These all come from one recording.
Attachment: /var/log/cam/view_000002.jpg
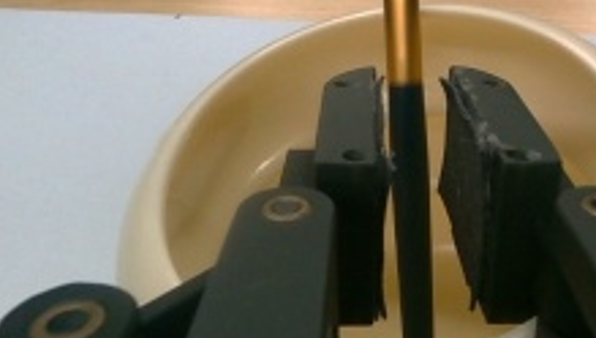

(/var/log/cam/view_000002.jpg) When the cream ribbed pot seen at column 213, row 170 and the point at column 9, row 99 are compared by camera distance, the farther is the point at column 9, row 99.
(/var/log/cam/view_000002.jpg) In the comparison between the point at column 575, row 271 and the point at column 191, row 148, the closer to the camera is the point at column 575, row 271.
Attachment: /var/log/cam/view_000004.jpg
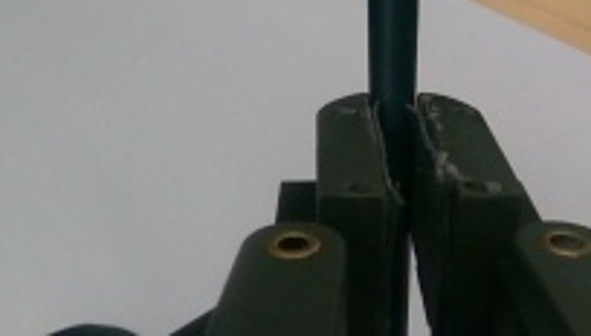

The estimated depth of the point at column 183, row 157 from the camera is 29.6 cm.
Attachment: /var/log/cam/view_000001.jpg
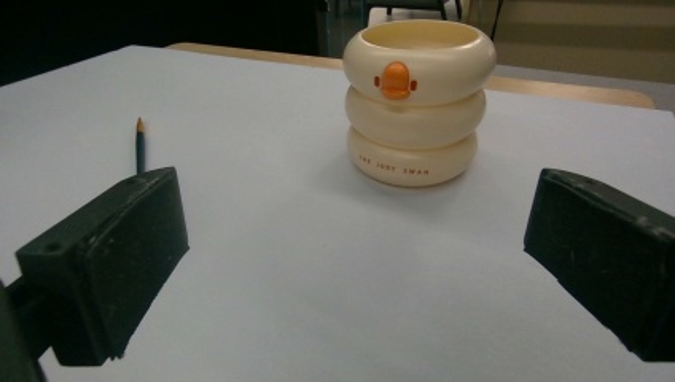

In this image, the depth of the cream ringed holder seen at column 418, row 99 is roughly 21.1 cm.
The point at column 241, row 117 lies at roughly 37.0 cm from the camera.
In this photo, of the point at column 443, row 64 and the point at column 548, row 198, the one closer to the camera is the point at column 548, row 198.
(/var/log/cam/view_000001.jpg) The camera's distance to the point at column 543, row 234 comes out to 8.4 cm.
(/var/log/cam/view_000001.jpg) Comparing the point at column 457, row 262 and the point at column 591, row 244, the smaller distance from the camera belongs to the point at column 591, row 244.
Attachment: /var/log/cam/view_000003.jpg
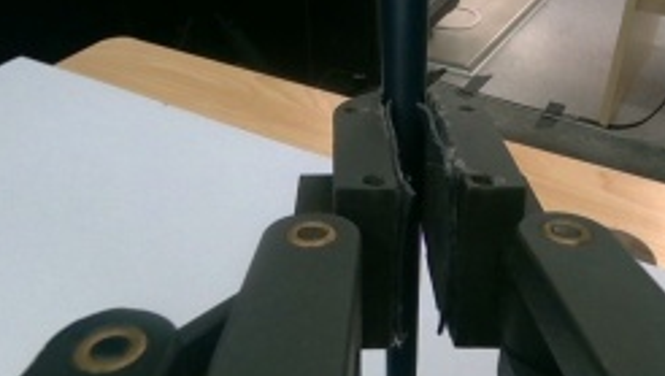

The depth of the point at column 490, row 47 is 194.8 cm.
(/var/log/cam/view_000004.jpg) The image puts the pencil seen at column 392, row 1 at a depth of 9.3 cm.
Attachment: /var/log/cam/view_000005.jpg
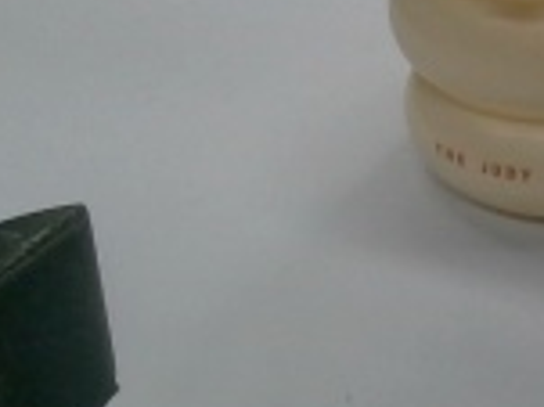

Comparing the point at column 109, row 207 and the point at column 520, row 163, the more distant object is the point at column 109, row 207.
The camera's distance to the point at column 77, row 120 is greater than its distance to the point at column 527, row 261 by 13.1 cm.
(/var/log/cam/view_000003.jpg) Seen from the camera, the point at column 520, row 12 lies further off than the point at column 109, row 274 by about 178.8 cm.
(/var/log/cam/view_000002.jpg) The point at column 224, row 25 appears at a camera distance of 32.9 cm.
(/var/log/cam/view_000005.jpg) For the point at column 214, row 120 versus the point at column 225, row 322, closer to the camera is the point at column 225, row 322.
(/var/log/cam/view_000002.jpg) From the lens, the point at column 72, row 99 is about 31.7 cm away.
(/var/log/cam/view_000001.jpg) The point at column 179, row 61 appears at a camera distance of 55.0 cm.
